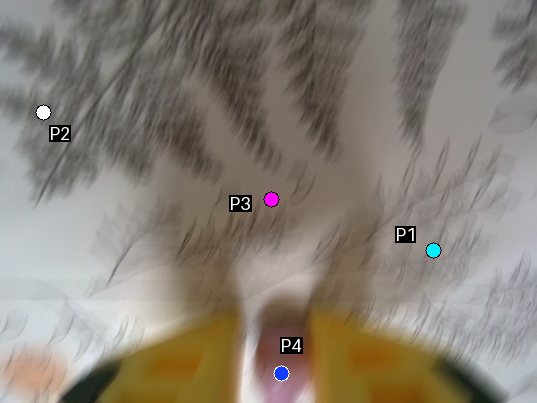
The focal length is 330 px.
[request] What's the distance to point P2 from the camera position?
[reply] About 6.3 cm.
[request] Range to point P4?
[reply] About 8.7 cm.
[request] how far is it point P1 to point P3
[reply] About 4.4 cm.
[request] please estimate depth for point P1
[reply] About 8.3 cm.
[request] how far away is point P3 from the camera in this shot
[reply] About 7.4 cm.
